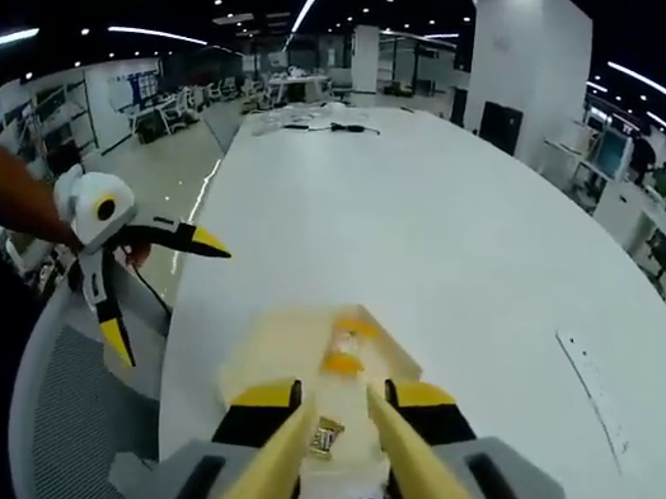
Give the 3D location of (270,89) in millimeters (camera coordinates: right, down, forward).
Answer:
(-1287, -3227, 4594)

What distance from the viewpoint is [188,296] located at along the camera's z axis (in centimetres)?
37.5

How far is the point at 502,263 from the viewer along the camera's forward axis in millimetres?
428

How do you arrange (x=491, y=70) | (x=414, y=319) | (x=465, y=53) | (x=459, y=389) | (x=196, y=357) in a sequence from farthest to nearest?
(x=465, y=53)
(x=491, y=70)
(x=414, y=319)
(x=196, y=357)
(x=459, y=389)

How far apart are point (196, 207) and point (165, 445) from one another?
2.423 m

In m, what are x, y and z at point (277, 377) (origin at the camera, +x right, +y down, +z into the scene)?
(-0.065, 0.146, 0.278)

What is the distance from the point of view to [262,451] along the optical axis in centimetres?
5.3

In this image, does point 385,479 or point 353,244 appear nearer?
point 385,479

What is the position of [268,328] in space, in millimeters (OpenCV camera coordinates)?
(-80, 96, 314)

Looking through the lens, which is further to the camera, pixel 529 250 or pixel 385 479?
pixel 529 250

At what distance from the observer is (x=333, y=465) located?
19.2 centimetres

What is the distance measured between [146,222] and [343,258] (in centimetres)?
30.2

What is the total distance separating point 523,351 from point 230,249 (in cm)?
50.7

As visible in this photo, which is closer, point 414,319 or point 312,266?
point 414,319

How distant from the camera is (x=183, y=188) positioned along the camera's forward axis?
8.477ft

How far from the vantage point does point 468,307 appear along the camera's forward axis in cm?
35.6

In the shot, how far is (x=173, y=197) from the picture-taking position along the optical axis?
2.429 metres

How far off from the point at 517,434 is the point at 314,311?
0.997 feet

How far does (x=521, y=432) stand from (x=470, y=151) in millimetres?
1021

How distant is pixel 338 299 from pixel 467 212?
0.386m

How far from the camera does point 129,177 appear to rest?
3.061 meters

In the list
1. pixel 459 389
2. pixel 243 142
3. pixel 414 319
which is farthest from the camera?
pixel 243 142

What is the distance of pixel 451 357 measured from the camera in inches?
11.66
